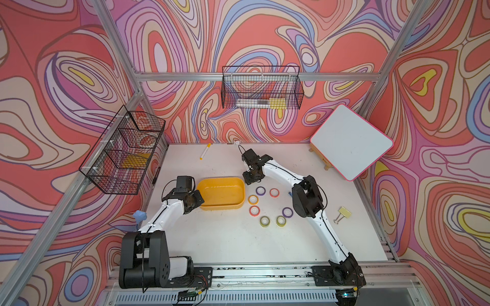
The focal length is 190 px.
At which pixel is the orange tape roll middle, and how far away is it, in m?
(253, 199), 0.972 m
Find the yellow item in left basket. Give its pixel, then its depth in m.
(136, 160), 0.725 m
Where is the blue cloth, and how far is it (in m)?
(139, 216), 0.670 m
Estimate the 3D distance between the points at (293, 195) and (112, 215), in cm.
74.6
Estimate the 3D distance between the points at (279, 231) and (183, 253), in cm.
45.6
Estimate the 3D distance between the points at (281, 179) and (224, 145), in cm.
62.5
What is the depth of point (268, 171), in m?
0.744
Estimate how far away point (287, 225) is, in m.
0.886
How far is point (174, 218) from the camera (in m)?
0.566
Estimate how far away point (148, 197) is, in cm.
103.5
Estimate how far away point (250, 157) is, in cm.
85.8
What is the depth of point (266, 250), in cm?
81.8
